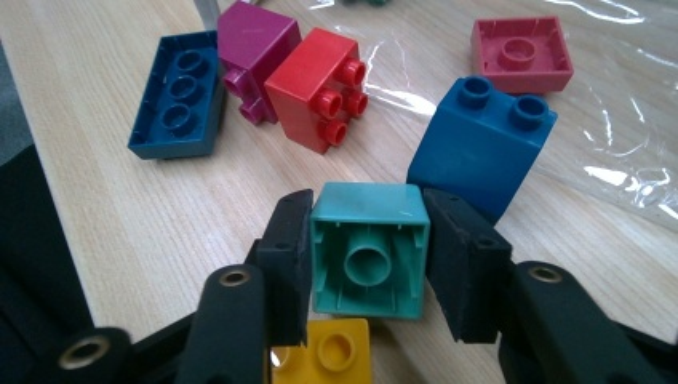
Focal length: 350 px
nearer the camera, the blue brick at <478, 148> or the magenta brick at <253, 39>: the blue brick
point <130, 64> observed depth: 17.9 centimetres
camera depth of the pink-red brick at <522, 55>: 13.6 centimetres
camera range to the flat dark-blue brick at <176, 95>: 15.3 centimetres
